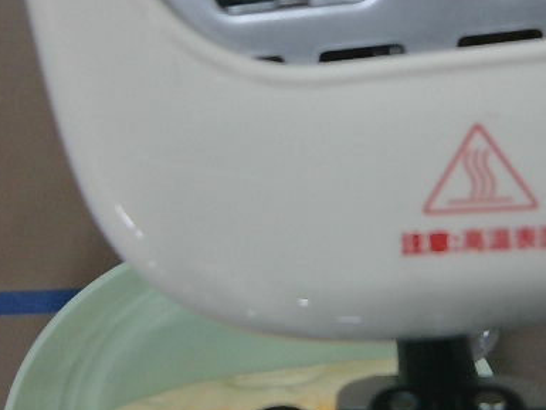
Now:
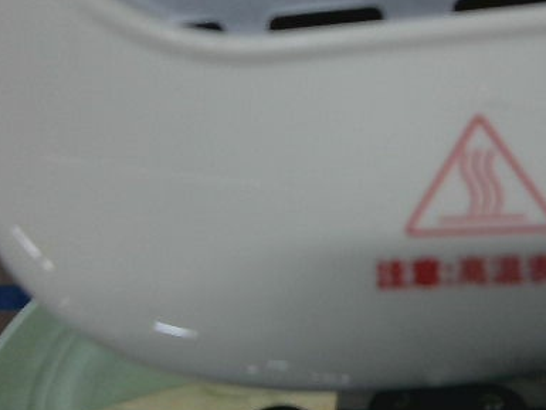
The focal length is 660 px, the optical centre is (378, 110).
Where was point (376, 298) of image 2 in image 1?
[401, 262]
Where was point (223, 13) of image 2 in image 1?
[284, 49]
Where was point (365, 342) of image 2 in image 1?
[393, 298]
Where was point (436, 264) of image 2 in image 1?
[446, 236]
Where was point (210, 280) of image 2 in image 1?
[275, 251]
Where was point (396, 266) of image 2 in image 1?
[416, 237]
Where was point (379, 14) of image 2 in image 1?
[401, 49]
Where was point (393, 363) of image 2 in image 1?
[414, 315]
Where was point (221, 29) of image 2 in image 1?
[284, 61]
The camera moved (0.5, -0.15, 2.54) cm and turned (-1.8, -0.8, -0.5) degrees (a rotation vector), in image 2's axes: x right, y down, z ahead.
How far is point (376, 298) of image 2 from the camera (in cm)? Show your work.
Same point in image 1: (401, 262)
Lens distortion: small
With the camera's turn undone = (401, 262) rotated by (1.8, 0.8, 0.5) degrees = (409, 241)
Disparity in y = 241 - 298 = -57 px
Pixels from centre = 241 - 110 = 131 px
Depth = (focal length · move down - pixels from centre · move ahead) / disparity = (660 · (-0.15) - 131 · 2.54) / (-57) = (-99 - 332.74) / (-57) = -431.74 / (-57) = 7.6 cm
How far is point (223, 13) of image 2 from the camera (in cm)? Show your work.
Same point in image 1: (284, 49)
Lens distortion: small
With the camera's turn undone = (284, 49) rotated by (1.8, 0.8, 0.5) degrees = (294, 27)
Disparity in x = 294 - 223 = 71 px
Pixels from centre = 294 - 378 = -84 px
Depth = (focal length · move right - pixels from centre · move ahead) / disparity = (660 · 0.5 - (-84) · 2.54) / 71 = (330 - (-213.36)) / 71 = 543.36 / 71 = 7.7 cm
